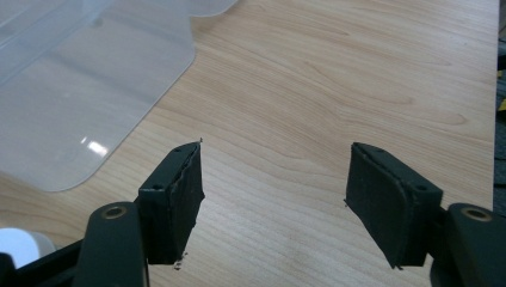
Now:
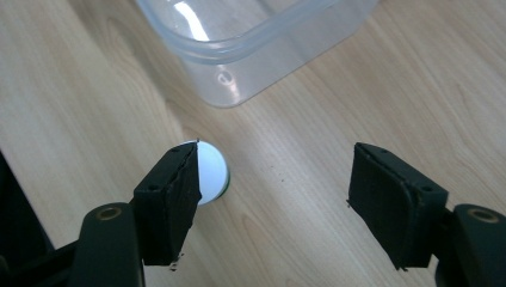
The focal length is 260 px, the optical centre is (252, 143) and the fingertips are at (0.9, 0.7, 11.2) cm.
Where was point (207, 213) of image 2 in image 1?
out of view
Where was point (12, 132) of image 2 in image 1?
out of view
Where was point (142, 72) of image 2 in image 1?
out of view
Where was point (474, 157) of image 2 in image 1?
[356, 111]
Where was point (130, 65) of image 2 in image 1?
out of view
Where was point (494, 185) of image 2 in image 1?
[391, 126]
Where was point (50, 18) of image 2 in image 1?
out of view
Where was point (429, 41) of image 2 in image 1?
[263, 42]
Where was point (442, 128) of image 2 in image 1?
[313, 101]
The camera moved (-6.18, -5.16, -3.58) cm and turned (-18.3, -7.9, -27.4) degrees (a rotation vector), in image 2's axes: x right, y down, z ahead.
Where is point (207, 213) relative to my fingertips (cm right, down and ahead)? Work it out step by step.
Same point in image 1: out of view, so can't triangulate
Estimated depth ≈ 20.6 cm
Right of the camera = (x - centre x) · depth / focal length = (207 - 252) · 20.6 / 260 = -3.6 cm
Down from the camera = (y - centre y) · depth / focal length = (213 - 143) · 20.6 / 260 = 5.5 cm
From the fingertips = (right, down, depth) - fingertips = (-3.6, 5.5, 20.6) - (0.9, 0.7, 11.2) = (-4.5, 4.8, 9.4) cm
Between the fingers? no
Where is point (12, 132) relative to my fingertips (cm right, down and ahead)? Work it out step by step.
Same point in image 1: out of view, so can't triangulate
Estimated depth ≈ 21.2 cm
Right of the camera = (x - centre x) · depth / focal length = (12 - 252) · 21.2 / 260 = -19.6 cm
Down from the camera = (y - centre y) · depth / focal length = (132 - 143) · 21.2 / 260 = -0.9 cm
From the fingertips = (right, down, depth) - fingertips = (-19.6, -0.9, 21.2) - (0.9, 0.7, 11.2) = (-20.5, -1.6, 10.0) cm
Between the fingers? no
